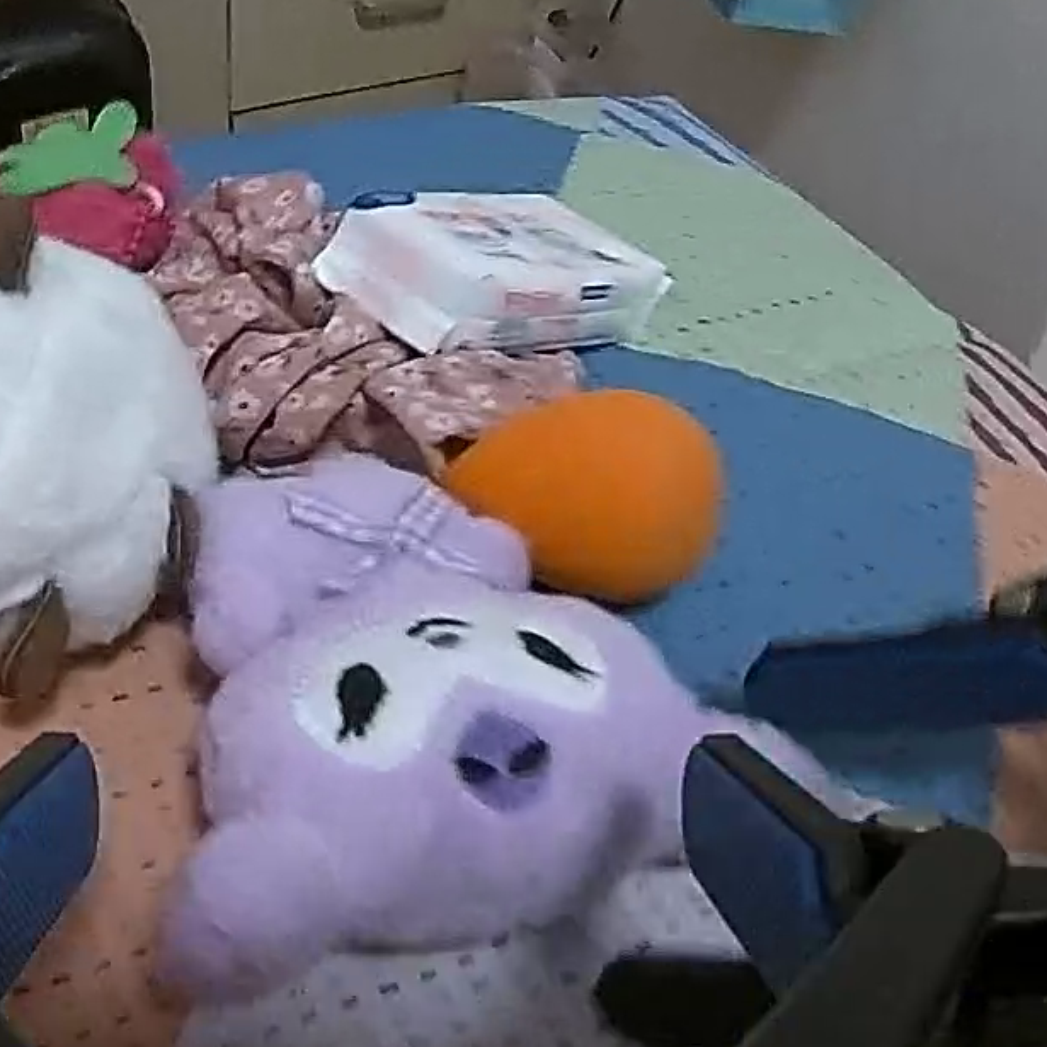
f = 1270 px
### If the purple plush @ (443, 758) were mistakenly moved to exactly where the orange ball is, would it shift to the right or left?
right

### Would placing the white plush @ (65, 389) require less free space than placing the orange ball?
no

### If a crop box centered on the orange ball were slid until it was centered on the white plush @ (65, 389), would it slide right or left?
left

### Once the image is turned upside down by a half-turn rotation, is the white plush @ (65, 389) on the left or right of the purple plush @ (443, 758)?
right

